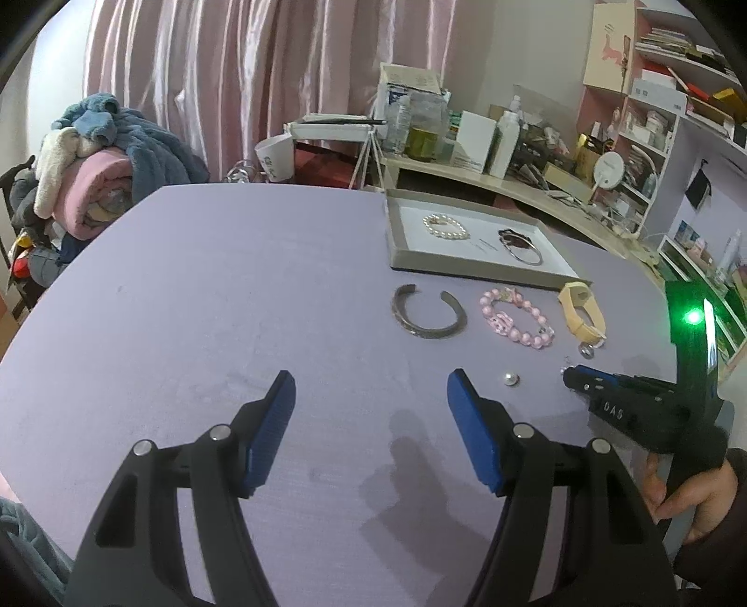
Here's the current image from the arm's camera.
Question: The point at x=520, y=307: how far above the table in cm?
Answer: 0.0 centimetres

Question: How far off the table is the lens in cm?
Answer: 18.1 centimetres

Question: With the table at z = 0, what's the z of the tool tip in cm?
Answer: 6.8 centimetres

